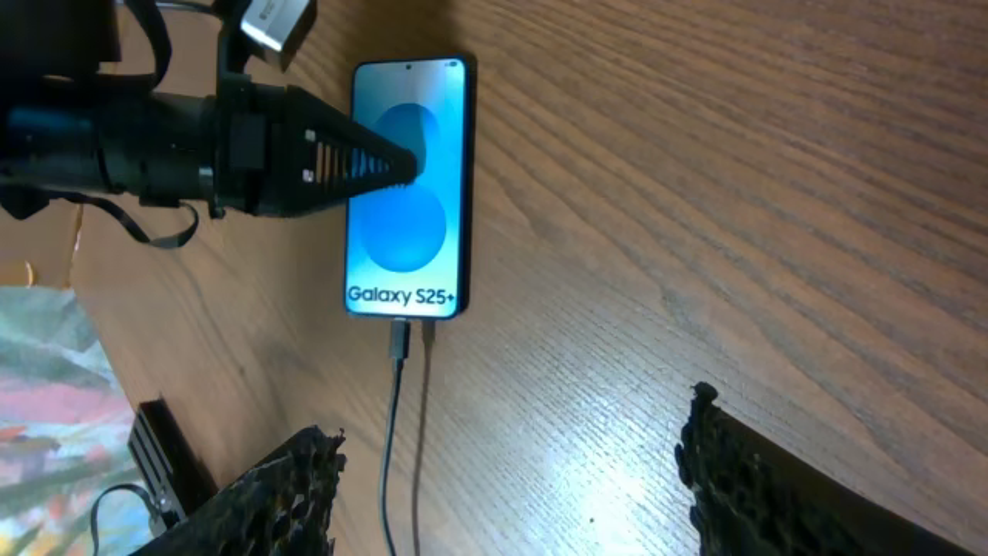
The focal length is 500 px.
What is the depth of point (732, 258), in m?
0.216
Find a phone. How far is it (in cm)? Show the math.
Position in the image: (406, 280)
Edges: (405, 316), (414, 61)
Size in pixels = √((414 - 405)² + (316 - 61)²) = 255 px
Physical size ≈ 15.3 cm
Distance from the camera = focal length × physical size / size in pixels = 500 × 15.3 / 255 = 30.0 cm
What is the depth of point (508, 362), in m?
0.282
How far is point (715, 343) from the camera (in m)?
0.219
